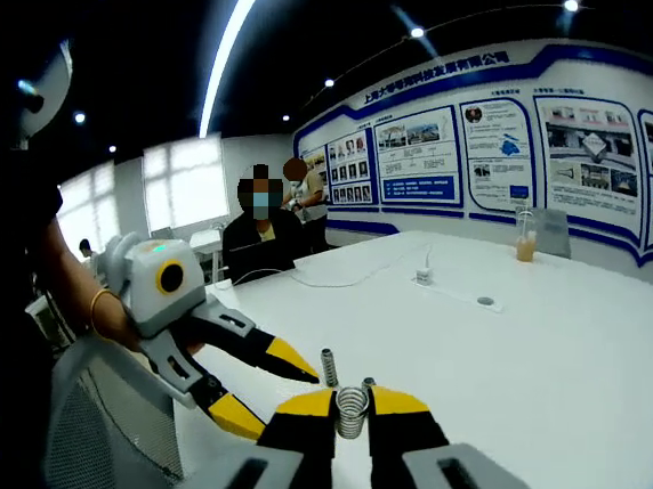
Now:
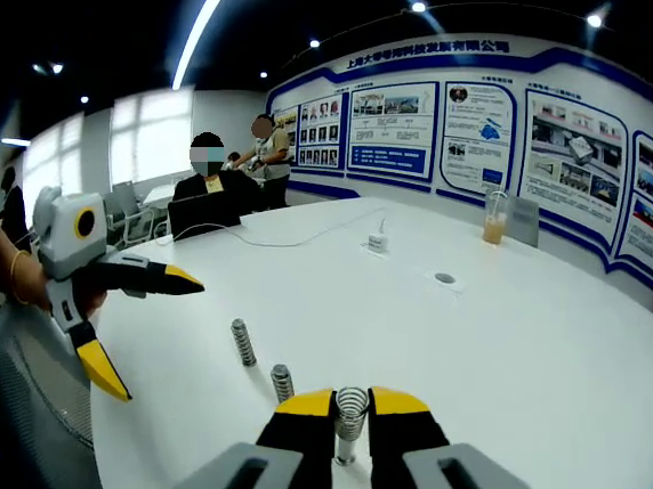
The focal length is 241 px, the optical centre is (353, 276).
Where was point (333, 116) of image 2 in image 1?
[360, 153]
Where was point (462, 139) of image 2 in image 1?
[486, 159]
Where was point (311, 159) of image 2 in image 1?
[345, 196]
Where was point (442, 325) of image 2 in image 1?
[488, 341]
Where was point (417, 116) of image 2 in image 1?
[439, 143]
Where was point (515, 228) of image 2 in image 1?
[547, 241]
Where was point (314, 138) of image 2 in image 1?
[345, 176]
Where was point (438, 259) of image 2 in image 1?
[481, 284]
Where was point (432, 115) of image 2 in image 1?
[453, 140]
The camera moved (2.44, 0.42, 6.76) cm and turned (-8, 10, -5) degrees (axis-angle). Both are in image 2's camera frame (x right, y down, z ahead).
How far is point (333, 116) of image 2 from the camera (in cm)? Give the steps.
In image 1: (360, 153)
Lens distortion: too large to triangulate
Depth by eye ≈ 266.4 cm
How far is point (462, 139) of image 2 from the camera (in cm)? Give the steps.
In image 1: (486, 159)
Lens distortion: too large to triangulate
Depth by eye ≈ 172.2 cm
